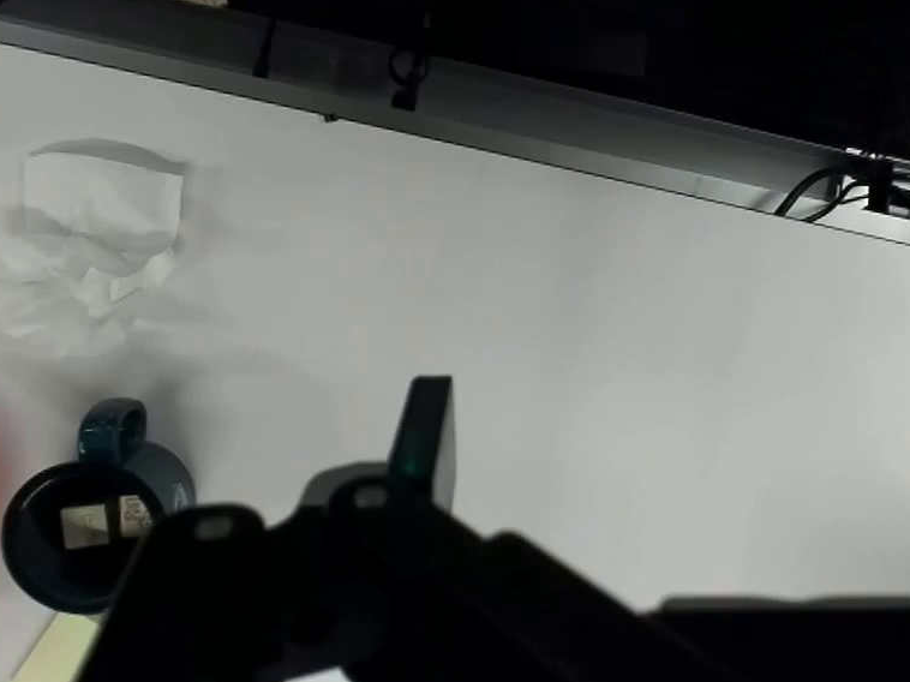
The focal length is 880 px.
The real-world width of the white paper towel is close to 117 millimetres.
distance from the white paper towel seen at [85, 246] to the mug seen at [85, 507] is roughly 192 millimetres
